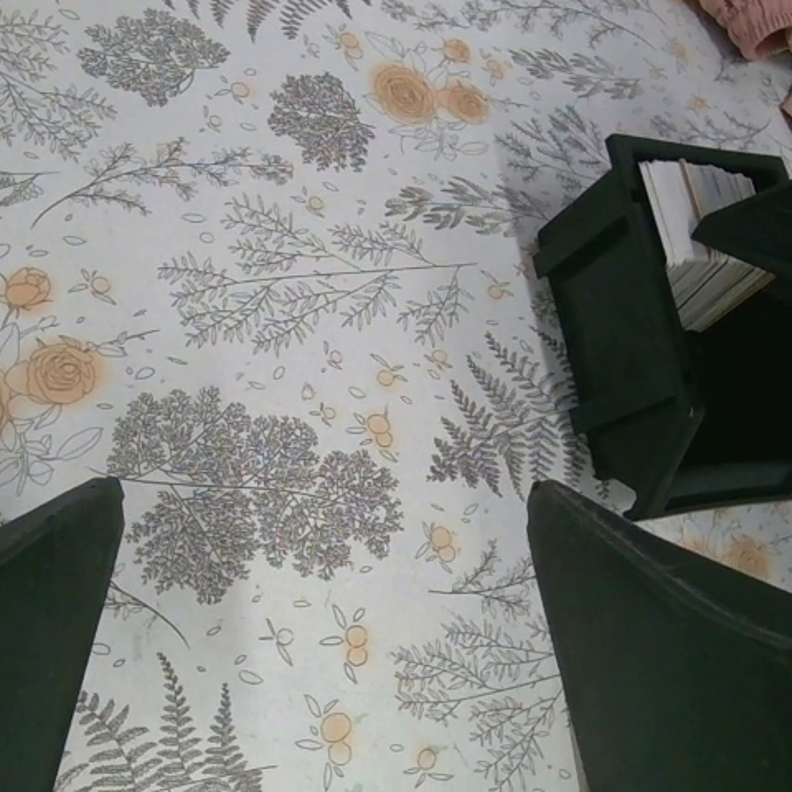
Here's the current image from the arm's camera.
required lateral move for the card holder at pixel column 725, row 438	right
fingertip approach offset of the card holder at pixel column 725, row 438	15.7 cm
